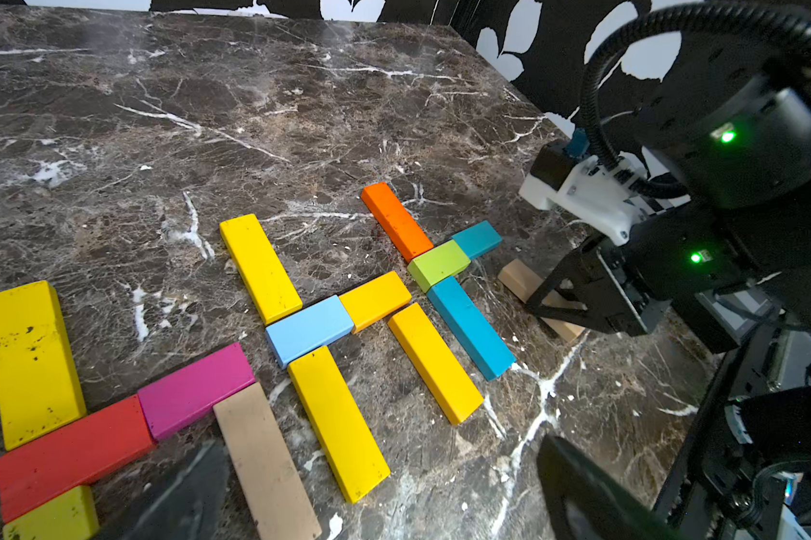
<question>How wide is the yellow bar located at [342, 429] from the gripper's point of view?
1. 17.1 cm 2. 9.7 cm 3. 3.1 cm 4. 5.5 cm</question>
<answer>3. 3.1 cm</answer>
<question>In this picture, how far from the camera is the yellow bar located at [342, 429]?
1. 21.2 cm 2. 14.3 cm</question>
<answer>1. 21.2 cm</answer>
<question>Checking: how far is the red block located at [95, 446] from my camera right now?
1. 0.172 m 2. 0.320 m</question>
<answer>1. 0.172 m</answer>
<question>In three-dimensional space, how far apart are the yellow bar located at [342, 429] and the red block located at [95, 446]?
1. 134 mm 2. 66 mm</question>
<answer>1. 134 mm</answer>
